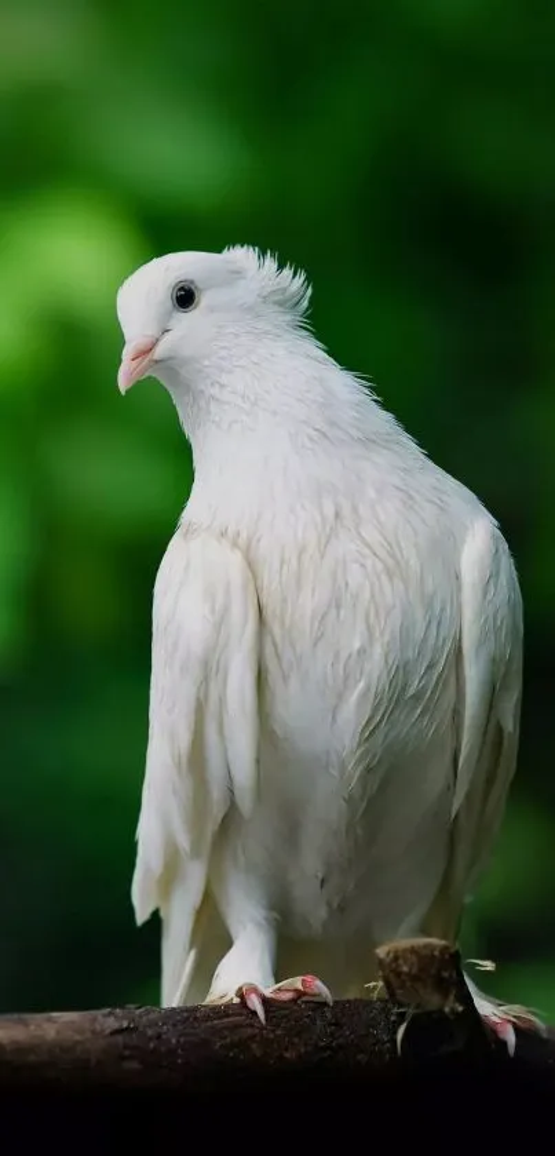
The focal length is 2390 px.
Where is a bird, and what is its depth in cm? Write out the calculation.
Location: (310, 659)
Edges: (260, 251), (349, 995)
Apparent size = sqrt((349 - 260)**2 + (995 - 251)**2) = 749 px
True size ~ 24.5 cm
Depth = focal length * true size / apparent size = 2390 * 24.5 / 749 = 78.2 cm
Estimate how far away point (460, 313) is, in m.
1.016
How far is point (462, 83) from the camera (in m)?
1.019
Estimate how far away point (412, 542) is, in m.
0.770
